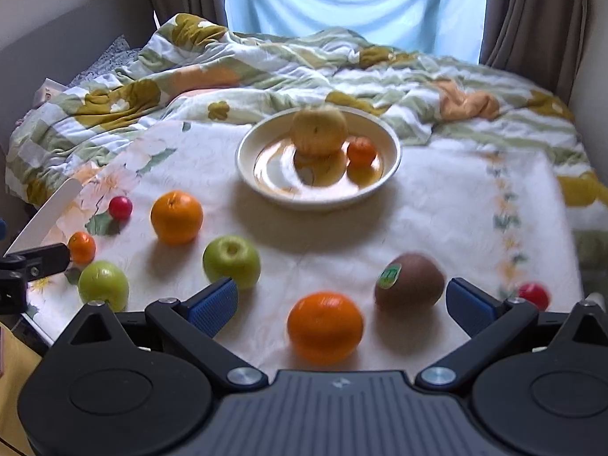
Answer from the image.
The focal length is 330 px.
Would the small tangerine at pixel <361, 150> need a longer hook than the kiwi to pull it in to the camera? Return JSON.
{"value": "yes"}
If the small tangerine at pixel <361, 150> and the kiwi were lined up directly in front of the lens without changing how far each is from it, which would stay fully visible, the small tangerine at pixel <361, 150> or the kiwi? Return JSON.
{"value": "the kiwi"}
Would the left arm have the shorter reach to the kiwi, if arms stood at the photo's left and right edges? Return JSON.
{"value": "no"}
